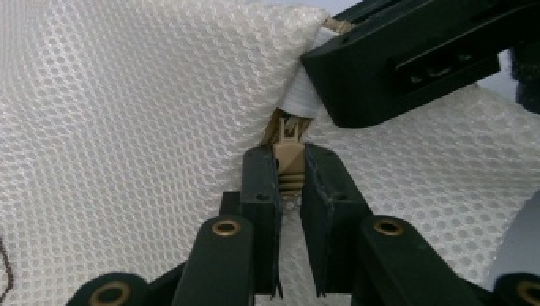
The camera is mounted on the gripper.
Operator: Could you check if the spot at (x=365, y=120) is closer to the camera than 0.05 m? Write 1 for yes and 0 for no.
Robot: 0
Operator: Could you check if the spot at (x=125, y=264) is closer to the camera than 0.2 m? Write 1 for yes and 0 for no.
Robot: 1
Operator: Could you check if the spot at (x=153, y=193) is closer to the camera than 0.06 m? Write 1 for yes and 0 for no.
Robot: 0
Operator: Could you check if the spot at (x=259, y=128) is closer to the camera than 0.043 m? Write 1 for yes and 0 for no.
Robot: 0
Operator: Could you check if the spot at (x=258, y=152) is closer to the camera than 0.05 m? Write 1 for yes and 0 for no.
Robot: 0
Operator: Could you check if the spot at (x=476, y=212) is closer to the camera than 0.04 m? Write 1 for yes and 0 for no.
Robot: 0
